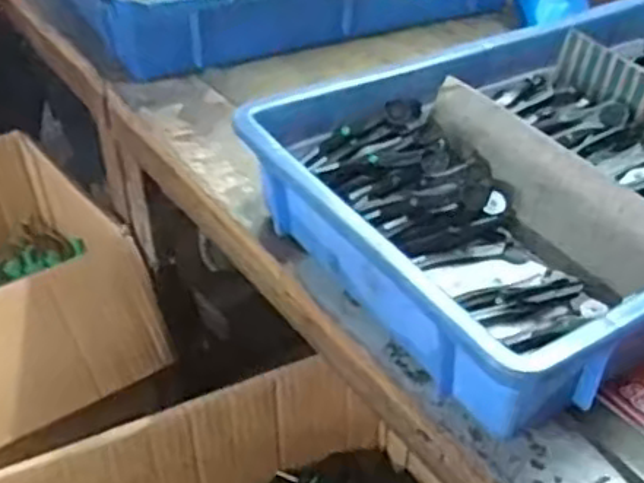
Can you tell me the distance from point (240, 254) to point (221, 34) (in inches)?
9.68

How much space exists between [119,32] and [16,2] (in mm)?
246

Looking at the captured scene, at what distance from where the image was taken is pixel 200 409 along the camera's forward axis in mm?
670

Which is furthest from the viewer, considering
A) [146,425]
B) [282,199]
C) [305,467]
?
[305,467]

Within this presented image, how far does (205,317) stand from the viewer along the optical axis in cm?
139.6

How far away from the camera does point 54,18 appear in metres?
0.89

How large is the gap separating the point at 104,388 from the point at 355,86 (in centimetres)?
39.4

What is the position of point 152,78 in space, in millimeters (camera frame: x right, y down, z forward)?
(-145, -142, 782)

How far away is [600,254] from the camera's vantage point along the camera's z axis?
540 millimetres

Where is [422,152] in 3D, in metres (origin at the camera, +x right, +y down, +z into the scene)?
(0.070, -0.061, 0.587)

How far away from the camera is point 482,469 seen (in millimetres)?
449

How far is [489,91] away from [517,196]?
0.13m

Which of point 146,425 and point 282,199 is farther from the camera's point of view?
point 146,425

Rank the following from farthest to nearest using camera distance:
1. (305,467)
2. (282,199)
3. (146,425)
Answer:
1. (305,467)
2. (146,425)
3. (282,199)

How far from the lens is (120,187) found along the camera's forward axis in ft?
2.74

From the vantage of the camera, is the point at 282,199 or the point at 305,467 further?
the point at 305,467

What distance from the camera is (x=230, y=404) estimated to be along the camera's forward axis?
68.0cm

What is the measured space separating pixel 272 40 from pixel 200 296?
0.69 metres

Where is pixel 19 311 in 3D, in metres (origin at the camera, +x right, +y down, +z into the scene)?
(-0.266, 0.064, 0.797)

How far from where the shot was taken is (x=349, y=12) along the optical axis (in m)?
0.82

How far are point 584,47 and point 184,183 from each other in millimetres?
346

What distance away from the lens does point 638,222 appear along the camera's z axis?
1.713ft
